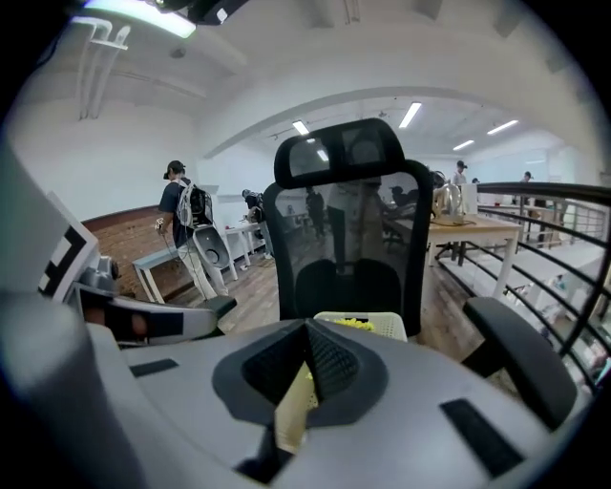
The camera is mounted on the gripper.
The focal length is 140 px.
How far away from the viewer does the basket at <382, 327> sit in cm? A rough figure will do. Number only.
36
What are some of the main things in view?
Office chair, tables, people, railing, basket, gripper
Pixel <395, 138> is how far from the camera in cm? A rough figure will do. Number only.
28
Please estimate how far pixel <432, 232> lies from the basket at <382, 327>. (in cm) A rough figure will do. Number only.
50
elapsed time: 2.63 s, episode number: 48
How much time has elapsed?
The elapsed time is 2.63 s.
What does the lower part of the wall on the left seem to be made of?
Brick
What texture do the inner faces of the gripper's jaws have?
They have a fine, grid-like textured surface.
